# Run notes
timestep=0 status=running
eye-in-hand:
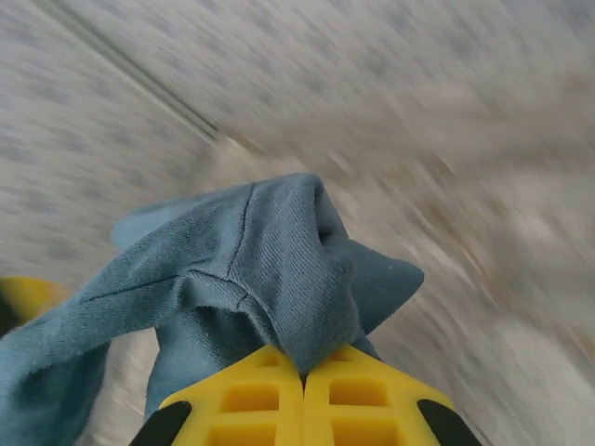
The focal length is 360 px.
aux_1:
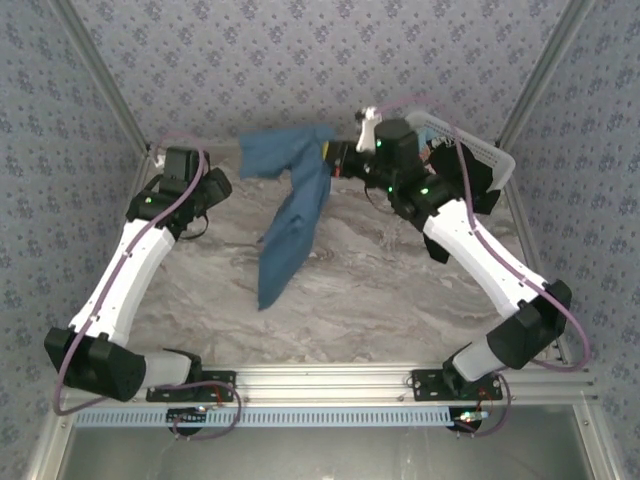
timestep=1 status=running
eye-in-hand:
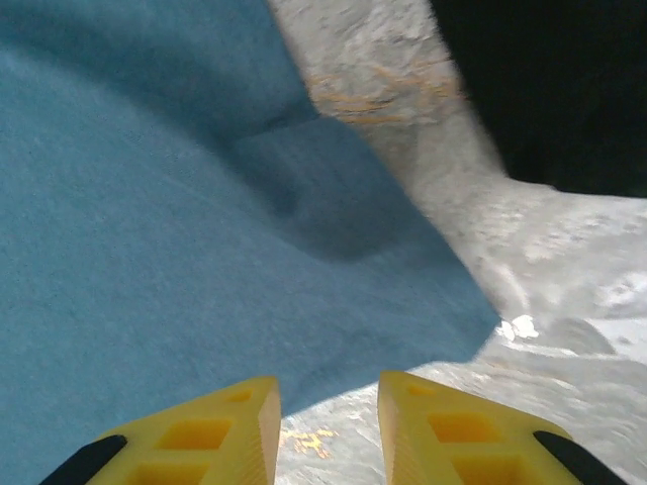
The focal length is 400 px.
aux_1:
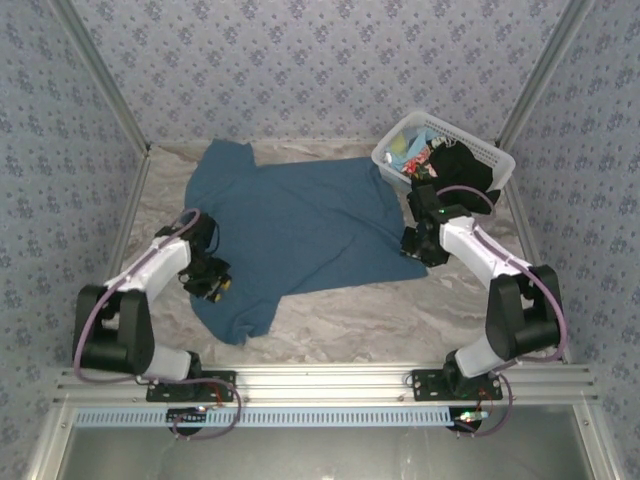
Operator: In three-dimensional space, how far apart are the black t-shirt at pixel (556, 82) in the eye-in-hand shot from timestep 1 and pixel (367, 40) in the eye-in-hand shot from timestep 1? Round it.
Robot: About 6cm
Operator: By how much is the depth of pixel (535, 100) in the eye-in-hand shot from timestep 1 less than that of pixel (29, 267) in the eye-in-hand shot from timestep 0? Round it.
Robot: 45cm
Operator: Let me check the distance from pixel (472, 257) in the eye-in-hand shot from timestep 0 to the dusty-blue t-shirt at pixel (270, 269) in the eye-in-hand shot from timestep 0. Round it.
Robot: About 33cm
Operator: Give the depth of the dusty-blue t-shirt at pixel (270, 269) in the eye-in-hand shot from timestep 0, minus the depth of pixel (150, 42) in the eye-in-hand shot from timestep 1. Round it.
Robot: -5cm
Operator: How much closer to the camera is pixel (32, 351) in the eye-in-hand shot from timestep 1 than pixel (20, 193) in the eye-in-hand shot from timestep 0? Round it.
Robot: 39cm
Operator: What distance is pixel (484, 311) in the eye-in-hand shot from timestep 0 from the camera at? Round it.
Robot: About 33cm
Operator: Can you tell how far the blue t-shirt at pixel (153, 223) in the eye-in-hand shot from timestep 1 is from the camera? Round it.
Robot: About 15cm
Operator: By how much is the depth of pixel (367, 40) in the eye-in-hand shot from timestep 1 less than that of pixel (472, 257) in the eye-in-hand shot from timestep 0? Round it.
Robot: 23cm
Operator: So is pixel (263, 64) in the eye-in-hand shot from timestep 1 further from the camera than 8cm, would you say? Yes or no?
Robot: Yes
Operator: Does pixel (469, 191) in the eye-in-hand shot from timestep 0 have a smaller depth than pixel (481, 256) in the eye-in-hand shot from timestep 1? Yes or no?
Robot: No
